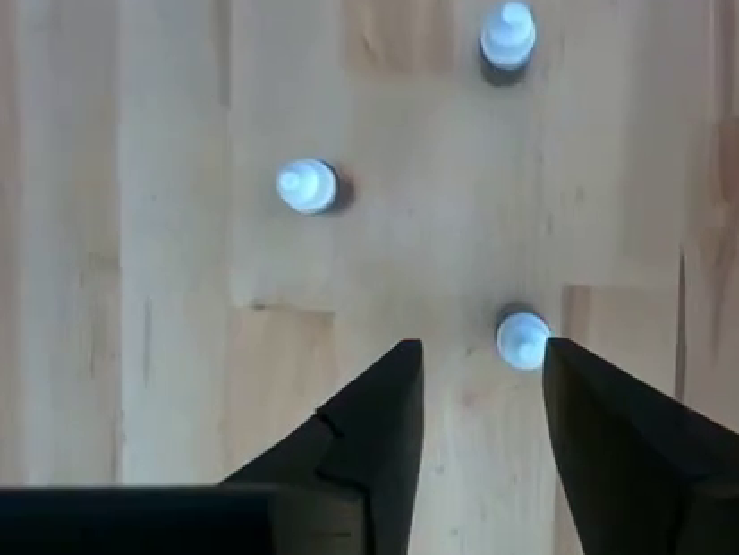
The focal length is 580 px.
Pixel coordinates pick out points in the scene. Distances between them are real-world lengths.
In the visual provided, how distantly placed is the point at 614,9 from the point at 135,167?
197 mm

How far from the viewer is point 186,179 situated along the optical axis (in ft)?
0.80

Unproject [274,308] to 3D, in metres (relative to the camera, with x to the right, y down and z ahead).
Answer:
(-0.037, 0.012, 0.238)

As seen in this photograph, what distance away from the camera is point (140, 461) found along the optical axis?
0.834 ft

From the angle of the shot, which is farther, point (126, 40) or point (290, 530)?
point (126, 40)

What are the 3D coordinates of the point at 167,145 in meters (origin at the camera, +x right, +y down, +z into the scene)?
(-0.080, -0.053, 0.244)

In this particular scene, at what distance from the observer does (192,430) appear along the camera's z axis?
0.25 m

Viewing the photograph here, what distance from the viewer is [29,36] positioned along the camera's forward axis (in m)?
0.25

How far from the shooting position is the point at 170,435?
25.1cm

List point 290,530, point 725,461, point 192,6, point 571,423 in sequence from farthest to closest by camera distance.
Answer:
point 192,6 > point 571,423 > point 725,461 > point 290,530

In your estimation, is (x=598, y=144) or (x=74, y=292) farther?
(x=74, y=292)

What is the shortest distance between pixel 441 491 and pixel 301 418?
0.206 ft

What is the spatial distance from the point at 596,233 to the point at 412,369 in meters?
0.15

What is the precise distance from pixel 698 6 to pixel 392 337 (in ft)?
0.55

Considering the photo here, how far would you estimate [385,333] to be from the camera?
0.754 feet

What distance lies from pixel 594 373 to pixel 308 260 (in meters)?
0.16

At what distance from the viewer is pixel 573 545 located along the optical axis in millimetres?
219

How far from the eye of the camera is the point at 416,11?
0.724ft

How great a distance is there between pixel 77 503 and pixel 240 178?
0.693ft

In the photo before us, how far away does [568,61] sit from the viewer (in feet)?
0.69

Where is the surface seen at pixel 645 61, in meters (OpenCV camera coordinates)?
(0.102, -0.080, 0.204)

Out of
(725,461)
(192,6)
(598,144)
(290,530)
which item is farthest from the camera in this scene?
(192,6)
